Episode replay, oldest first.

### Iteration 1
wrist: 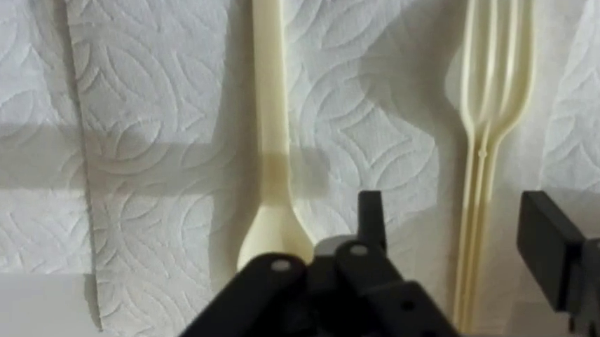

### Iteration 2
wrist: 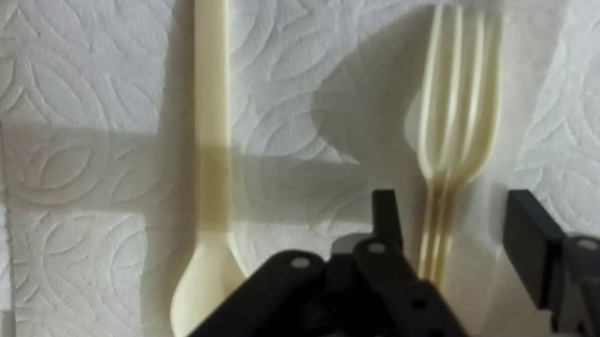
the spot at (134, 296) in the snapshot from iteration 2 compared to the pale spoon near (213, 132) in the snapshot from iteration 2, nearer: the pale spoon near (213, 132) in the snapshot from iteration 2
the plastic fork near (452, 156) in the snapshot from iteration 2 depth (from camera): 0.16 m
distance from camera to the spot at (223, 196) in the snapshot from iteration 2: 0.18 m
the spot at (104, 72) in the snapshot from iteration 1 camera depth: 0.20 m
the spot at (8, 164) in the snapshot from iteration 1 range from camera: 0.23 m
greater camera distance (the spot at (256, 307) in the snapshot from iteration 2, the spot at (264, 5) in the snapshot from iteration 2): the spot at (264, 5) in the snapshot from iteration 2
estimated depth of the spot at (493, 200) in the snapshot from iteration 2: 0.17 m
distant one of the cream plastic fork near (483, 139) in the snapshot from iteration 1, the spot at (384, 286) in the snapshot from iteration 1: the cream plastic fork near (483, 139) in the snapshot from iteration 1
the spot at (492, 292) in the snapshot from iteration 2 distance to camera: 0.18 m
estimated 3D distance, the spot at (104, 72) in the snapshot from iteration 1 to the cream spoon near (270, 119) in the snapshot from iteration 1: 0.07 m
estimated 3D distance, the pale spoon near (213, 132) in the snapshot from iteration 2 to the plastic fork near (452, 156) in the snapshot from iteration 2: 0.08 m
